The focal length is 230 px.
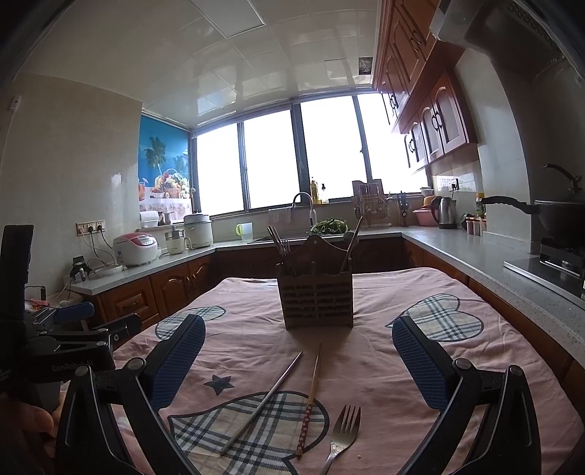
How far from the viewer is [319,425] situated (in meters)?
0.20

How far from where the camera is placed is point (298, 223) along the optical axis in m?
2.10

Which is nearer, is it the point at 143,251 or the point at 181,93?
the point at 143,251

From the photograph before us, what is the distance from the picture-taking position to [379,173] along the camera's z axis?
206.9 centimetres

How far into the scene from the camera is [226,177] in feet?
8.03

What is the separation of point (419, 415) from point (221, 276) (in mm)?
1789

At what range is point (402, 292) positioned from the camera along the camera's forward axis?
0.55 metres

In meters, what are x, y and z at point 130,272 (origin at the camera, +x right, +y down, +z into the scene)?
(-0.966, 0.124, 1.041)

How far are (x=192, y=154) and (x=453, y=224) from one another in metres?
2.85

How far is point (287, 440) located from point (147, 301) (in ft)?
3.95

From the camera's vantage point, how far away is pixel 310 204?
6.895ft

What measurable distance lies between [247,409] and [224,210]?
250.4cm

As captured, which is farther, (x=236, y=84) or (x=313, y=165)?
(x=313, y=165)

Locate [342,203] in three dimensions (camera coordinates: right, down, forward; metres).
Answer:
(0.412, -0.431, 1.993)

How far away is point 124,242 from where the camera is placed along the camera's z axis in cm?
113.7

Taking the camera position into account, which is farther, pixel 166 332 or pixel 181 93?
pixel 181 93

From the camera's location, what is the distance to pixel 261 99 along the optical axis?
2043 millimetres

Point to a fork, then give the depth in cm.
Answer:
(343, 435), 17.6 cm

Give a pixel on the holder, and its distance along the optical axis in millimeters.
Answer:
(315, 300), 433 millimeters
